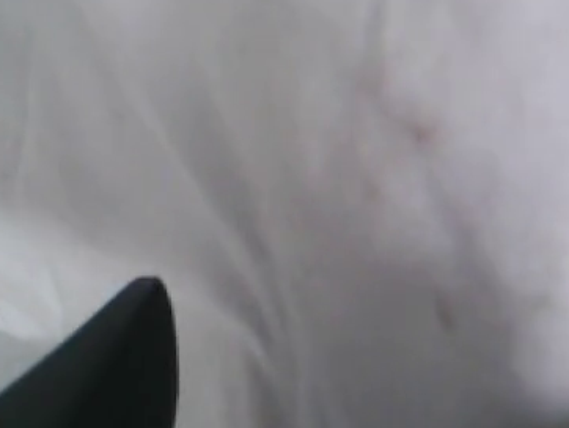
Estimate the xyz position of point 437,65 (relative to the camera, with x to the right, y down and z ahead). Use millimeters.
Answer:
(22, -22, 110)

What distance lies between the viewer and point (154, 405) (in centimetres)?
10.1

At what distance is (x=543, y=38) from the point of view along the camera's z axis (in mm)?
103

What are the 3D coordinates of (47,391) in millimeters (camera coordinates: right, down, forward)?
(-25, 19, 90)

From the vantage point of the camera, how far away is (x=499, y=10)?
0.347 feet

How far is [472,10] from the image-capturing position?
0.107 metres

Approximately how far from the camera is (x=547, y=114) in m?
0.106

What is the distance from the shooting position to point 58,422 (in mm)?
83

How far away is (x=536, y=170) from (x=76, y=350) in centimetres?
6.6

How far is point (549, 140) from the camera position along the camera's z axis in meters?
0.108

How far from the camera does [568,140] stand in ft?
0.348

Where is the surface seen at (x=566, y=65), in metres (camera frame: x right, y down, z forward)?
(0.039, -0.020, 0.102)

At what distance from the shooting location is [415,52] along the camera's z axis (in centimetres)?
11.2
